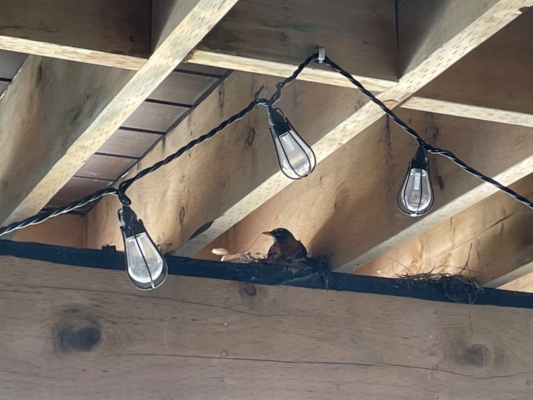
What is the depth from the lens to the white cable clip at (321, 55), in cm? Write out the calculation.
Opposite edges: (322, 46), (320, 63)
Physical span across the view: about 3.0 cm
Span in pixels = sqrt((322 - 320)^2 + (63 - 46)^2) = 17 px
Focal length: about 860 px
Distance from the camera = focal length * physical span / span in pixels = 860 * 3.0 / 17 = 151.8 cm
